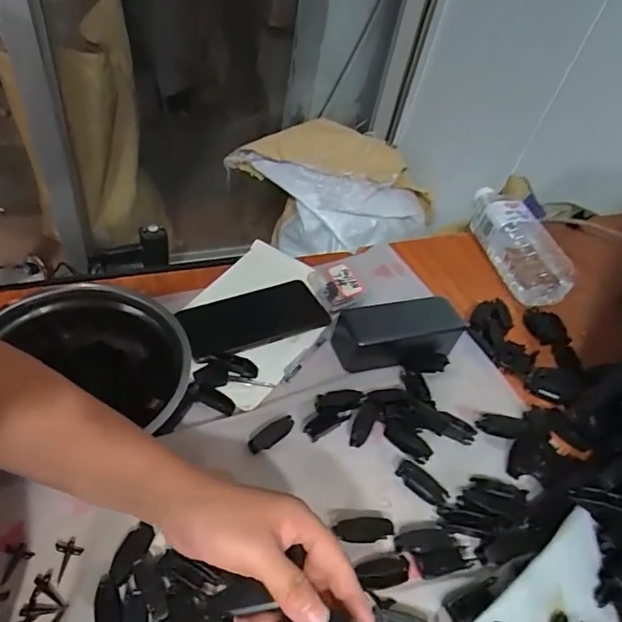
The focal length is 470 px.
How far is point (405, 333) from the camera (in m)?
0.497
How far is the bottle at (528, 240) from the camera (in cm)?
63.4
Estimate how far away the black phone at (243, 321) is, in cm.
53.8
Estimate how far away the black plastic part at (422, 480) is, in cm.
43.1
